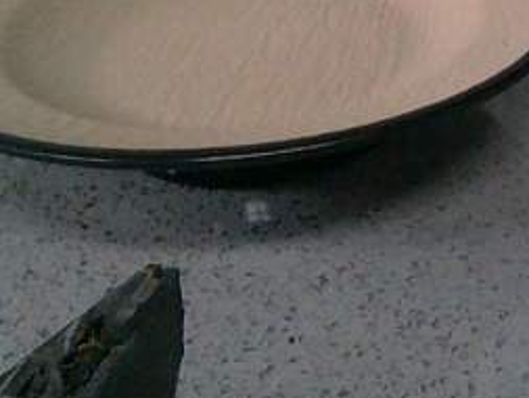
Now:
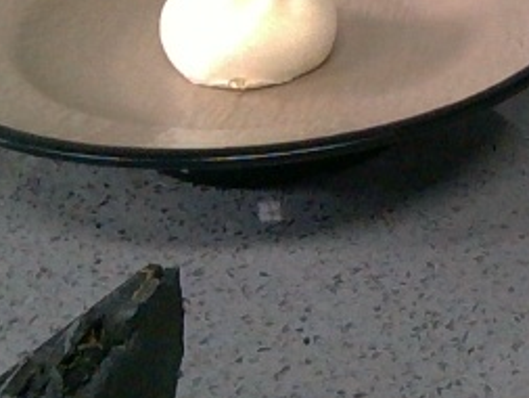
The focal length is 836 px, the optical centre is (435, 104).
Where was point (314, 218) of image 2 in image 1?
[300, 218]
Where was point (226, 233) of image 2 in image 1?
[213, 234]
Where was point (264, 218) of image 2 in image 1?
[251, 218]
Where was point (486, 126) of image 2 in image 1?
[471, 125]
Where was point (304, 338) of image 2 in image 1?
[289, 337]
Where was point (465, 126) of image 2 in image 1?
[451, 126]
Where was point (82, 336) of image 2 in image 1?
on the gripper
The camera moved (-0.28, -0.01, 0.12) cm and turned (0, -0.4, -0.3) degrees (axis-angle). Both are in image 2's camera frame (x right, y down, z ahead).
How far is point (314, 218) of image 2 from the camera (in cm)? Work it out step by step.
Match in image 1: (300, 218)
Lens distortion: small
Corrected for the turn = (300, 218) rotated by (0, 0.4, 0.3) degrees = (305, 217)
Parallax in x = 305 - 314 = -9 px, too small to triangulate
Depth ~ 25.2 cm
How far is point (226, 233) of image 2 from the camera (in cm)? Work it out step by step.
Match in image 1: (213, 234)
Lens distortion: small
Corrected for the turn = (213, 234) rotated by (0, 0.4, 0.3) degrees = (219, 233)
Parallax in x = 219 - 226 = -7 px, too small to triangulate
Depth ~ 24.5 cm
